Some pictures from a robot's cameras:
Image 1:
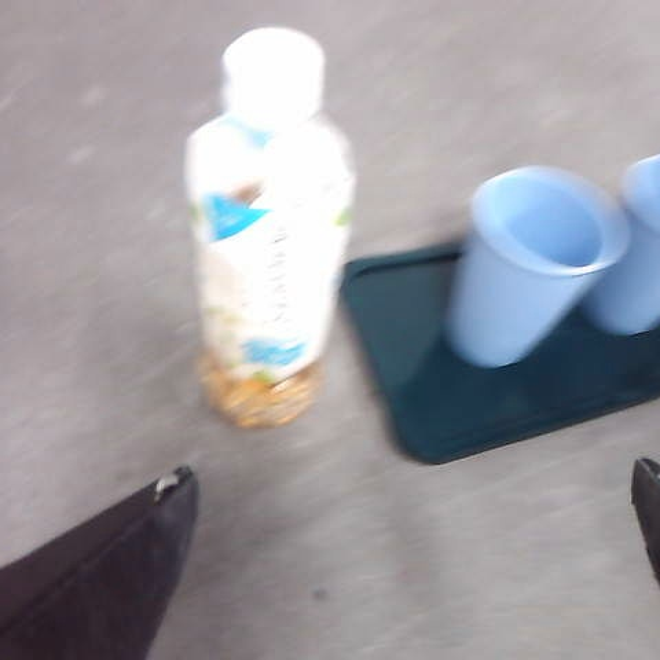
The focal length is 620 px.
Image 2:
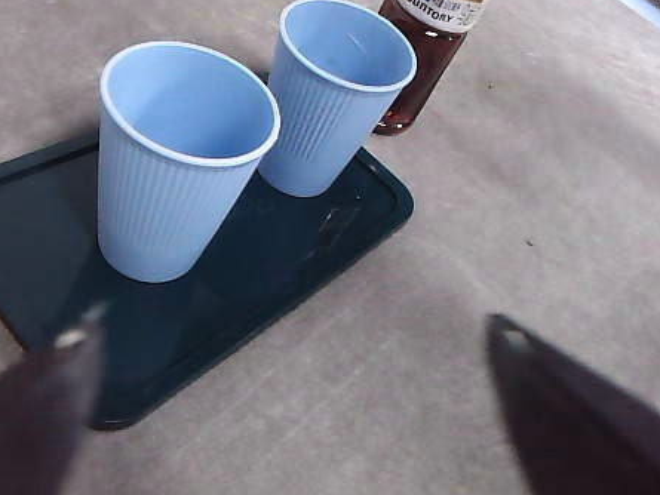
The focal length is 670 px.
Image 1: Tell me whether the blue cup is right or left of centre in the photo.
right
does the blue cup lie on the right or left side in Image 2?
left
